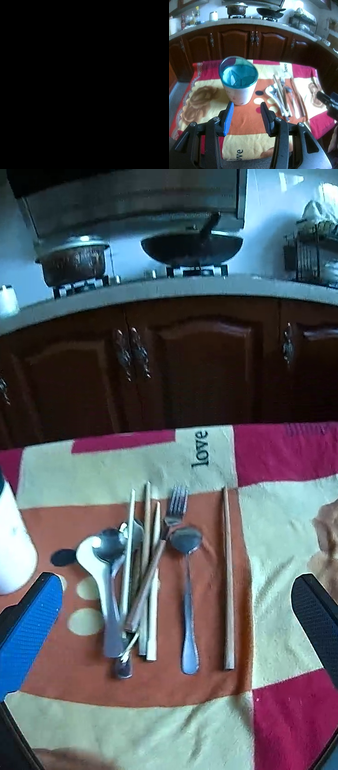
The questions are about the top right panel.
> From the camera, how far is point <232, 98>? Round it.
about 25 centimetres
> Which is farther from the spot the photo was taken from, point <252, 25> or point <301, 84>?
point <252, 25>
> Estimate the real-world distance between point <207, 59> and point <252, 25>. Round it.
about 60 centimetres
> How far does point <210, 55> lie from the point of view of this shot? Round it.
about 74 centimetres
> Distance between point <259, 93> and point <210, 55> please
Round it.
about 72 centimetres
> Next: point <235, 126> or point <259, 93>, which is closer to the camera?
point <235, 126>
